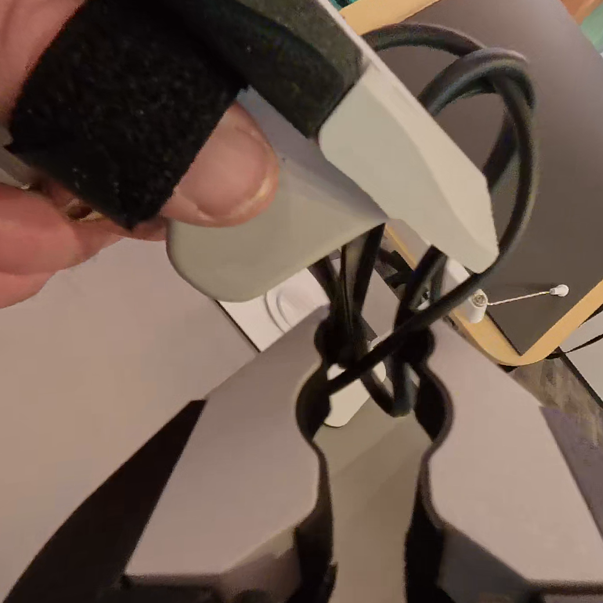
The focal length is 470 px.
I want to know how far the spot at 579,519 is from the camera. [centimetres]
6.2 centimetres
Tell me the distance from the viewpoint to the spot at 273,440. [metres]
0.084 metres
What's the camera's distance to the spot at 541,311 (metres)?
0.374 metres
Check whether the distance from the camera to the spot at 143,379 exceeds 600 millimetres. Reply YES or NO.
NO
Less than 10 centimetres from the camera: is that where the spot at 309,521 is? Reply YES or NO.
YES
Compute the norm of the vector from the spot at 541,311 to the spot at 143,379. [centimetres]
31.7 centimetres
